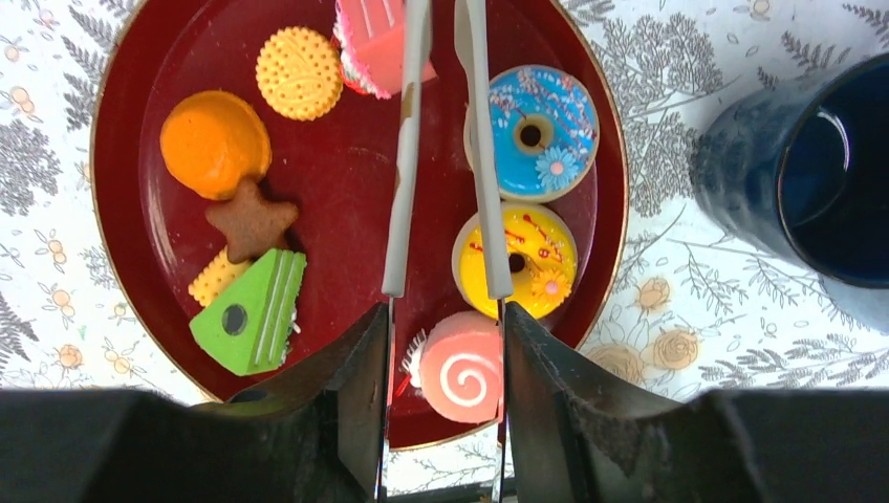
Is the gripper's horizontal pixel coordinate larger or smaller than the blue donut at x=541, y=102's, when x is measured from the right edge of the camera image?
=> larger
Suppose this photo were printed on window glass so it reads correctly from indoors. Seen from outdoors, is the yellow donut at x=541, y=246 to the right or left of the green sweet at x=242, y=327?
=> left
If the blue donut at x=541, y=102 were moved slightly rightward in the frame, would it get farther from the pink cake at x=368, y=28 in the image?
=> yes
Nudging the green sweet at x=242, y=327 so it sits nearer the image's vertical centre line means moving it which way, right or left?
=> right
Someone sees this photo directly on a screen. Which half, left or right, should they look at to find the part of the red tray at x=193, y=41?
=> left
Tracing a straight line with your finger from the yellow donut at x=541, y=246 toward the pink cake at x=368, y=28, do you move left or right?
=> left
